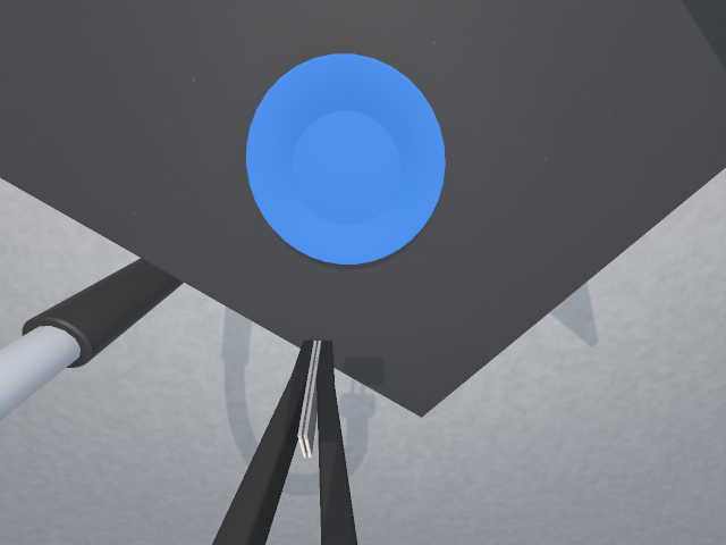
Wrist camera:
Question: what's the side-to-side gap from the fingers to the spot at pixel (128, 101)
Options: left by 224 millimeters | right by 224 millimeters
Answer: left by 224 millimeters

Question: left/right distance from the fingertips to the spot at pixel (407, 227)
Options: right by 71 millimeters | left by 71 millimeters
Answer: right by 71 millimeters

Question: need to line the fingers up with the spot at pixel (247, 11), which way, left or right?
Options: left | right
Answer: left

Question: How far forward until the jaws are level with the plate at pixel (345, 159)?
Options: 852 millimeters | 462 millimeters | 251 millimeters | 1571 millimeters
Answer: 251 millimeters

Question: I want to know how far the spot at pixel (247, 11) is from the camera.
Options: 798 millimeters | 159 millimeters | 466 millimeters | 272 millimeters
Answer: 272 millimeters

